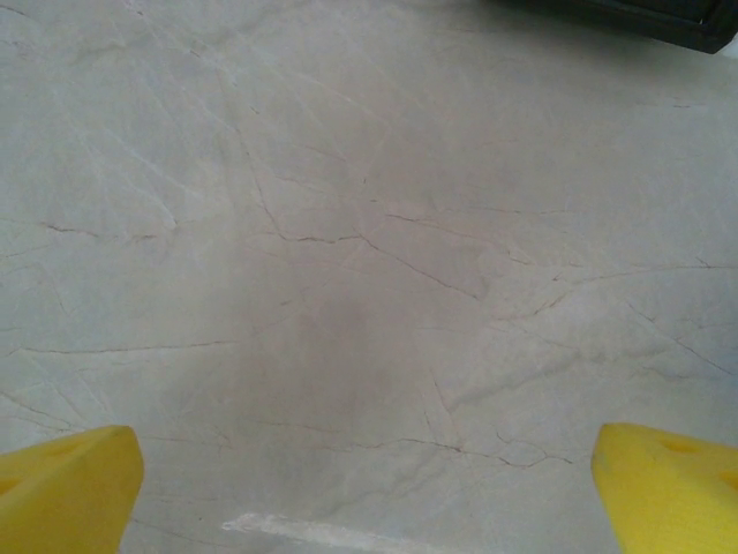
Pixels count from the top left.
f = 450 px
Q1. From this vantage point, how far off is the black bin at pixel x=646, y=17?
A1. roughly 7.3 in

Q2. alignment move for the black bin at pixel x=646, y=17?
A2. 4.6 in right, 3.5 in up

